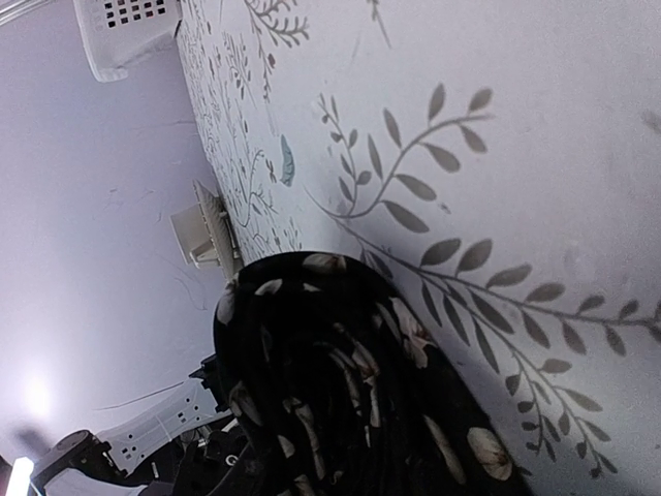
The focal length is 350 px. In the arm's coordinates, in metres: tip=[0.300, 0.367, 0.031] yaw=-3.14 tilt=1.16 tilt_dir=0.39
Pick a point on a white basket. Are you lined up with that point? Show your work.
White basket: pixel (122, 31)
Going straight down, the gripper lands at: (399, 395)
Gap right in the picture ≈ -0.377 m
Gap up in the picture ≈ 0.069 m
Picture right, in the arm's axes = (cos(yaw), sin(yaw)) = (cos(-3.14), sin(-3.14)) = (-1.000, -0.002)
Picture up, in the arm's axes = (-sin(yaw), cos(yaw)) = (0.002, -1.000)
Move = gap right · picture right + gap up · picture up = -0.377 · (-1.000, -0.002) + 0.069 · (0.002, -1.000) = (0.377, -0.068) m
Target = tip + move = (0.300, 0.367) + (0.377, -0.068) = (0.677, 0.299) m
Distance to move = √(0.377² + (-0.068)²) = 0.383 m
Lined up (within 0.02 m)? 0.383 ≥ 0.02, so no
